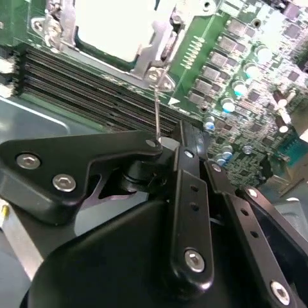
Q1. Checking: how far is pixel (x=34, y=67) from my camera right now?
A1. approx. 0.185 m

Q2. The bright plate @ (x=114, y=29) and the thin socket lever @ (x=156, y=105): which one is nearer to the camera?
A2. the bright plate

Q3. how far between pixel (x=264, y=269) and the bright plate @ (x=114, y=29)
A3. approx. 0.150 m

Q4. Estimate, in the real 3D scene, the distance from the thin socket lever @ (x=156, y=105) to pixel (x=34, y=67).
A4. approx. 0.092 m

Q5. Pixel (x=128, y=52) or pixel (x=54, y=80): which one is nearer the camera?
A5. pixel (x=128, y=52)

Q6. From where the camera sits, does pixel (x=264, y=269) lie nearer than pixel (x=185, y=73)? Write 1 for yes and 0 for no.
A6. 1

Q7. How far are pixel (x=128, y=52) and pixel (x=185, y=73) from each other?
A7. approx. 0.041 m

